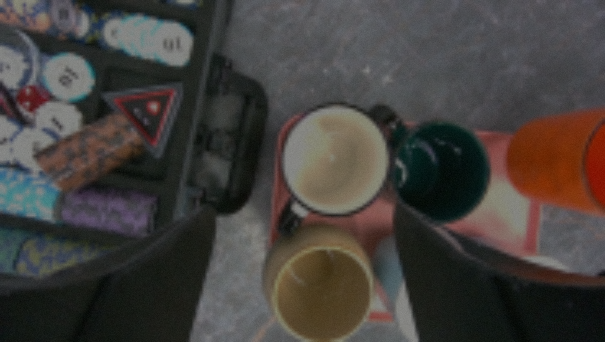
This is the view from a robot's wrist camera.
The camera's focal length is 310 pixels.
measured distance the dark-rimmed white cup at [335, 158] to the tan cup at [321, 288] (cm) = 14
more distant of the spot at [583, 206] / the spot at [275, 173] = spot at [275, 173]
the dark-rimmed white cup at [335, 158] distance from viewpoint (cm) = 33
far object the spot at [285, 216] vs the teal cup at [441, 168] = teal cup at [441, 168]
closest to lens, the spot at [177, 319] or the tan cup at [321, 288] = spot at [177, 319]
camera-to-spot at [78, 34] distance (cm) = 28
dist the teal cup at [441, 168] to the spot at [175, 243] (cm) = 30
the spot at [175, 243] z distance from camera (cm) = 10
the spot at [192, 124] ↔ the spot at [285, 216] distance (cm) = 12
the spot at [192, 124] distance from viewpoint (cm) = 27
